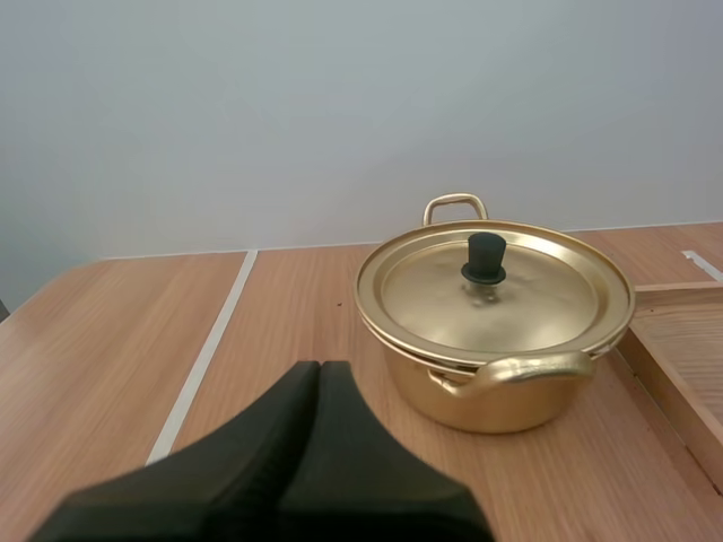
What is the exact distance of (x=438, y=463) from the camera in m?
0.253

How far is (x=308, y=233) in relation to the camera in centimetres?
49.5

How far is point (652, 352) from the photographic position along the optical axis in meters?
0.283

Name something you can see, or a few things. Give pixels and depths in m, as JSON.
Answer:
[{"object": "small black knob", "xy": [486, 258], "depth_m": 0.266}]

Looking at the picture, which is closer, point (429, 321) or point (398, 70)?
point (429, 321)

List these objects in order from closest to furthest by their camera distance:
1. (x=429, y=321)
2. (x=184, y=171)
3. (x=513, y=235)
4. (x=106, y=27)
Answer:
(x=429, y=321) → (x=513, y=235) → (x=106, y=27) → (x=184, y=171)

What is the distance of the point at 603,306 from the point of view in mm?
252

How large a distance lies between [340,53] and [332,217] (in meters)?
0.164

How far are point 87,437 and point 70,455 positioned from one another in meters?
0.014

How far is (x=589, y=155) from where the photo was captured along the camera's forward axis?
17.55 inches

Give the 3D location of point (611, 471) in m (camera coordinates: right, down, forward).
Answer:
(0.134, 0.111, 0.240)

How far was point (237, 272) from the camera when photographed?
1.514 ft

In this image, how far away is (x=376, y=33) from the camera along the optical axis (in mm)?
390

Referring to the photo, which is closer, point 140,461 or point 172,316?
point 140,461

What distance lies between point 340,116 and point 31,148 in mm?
320

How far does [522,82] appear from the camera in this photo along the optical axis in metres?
0.411

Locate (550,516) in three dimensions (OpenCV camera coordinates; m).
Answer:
(0.092, 0.126, 0.222)

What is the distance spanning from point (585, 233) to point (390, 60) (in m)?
0.278
